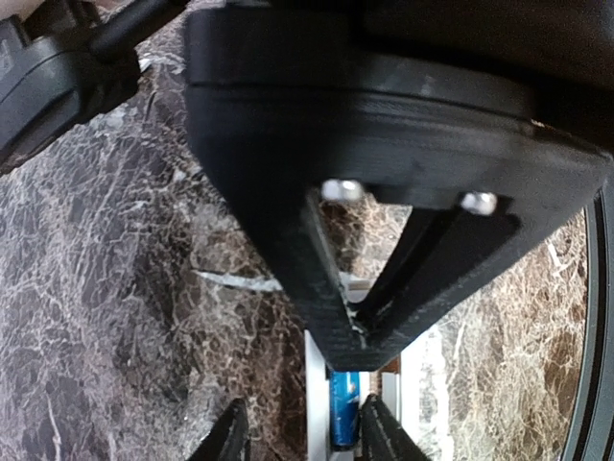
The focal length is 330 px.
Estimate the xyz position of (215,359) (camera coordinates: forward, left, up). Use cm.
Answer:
(11.3, 3.1, -4.7)

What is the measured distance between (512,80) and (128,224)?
0.14 meters

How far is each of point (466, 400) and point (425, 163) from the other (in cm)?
11.6

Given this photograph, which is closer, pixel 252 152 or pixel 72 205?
pixel 252 152

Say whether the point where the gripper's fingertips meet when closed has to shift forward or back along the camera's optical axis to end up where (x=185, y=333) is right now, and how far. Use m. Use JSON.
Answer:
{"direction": "forward", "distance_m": 0.022}

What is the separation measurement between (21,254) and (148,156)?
0.273ft

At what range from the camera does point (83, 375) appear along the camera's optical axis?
109 millimetres

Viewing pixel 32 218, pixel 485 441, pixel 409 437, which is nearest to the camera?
pixel 409 437

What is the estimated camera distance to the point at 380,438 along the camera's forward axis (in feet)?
0.22

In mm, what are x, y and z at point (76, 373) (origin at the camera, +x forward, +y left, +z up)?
(109, 95, -60)

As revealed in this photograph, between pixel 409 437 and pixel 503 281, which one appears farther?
pixel 503 281

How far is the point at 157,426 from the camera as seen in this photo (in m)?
0.10

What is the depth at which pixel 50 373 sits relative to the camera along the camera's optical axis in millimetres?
108

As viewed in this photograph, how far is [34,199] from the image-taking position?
128 mm

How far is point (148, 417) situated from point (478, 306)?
5.46 inches

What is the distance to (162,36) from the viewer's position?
5.99 inches

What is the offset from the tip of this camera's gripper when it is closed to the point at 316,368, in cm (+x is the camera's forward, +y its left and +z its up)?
(0.1, -0.3, 1.3)

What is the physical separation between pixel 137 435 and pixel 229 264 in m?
0.08

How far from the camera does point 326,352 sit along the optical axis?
3.11 inches

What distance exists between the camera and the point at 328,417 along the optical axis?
90 millimetres

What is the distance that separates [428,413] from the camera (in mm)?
107

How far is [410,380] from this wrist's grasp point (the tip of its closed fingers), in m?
0.04

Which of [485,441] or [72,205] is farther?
[72,205]

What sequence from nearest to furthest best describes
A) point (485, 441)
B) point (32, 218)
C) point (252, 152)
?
point (252, 152)
point (485, 441)
point (32, 218)

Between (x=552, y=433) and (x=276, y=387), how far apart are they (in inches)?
5.18

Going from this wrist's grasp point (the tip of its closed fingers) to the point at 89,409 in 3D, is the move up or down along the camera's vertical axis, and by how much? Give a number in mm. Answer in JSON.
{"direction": "down", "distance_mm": 21}

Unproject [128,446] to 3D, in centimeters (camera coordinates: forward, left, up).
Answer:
(10.2, 7.0, -8.7)
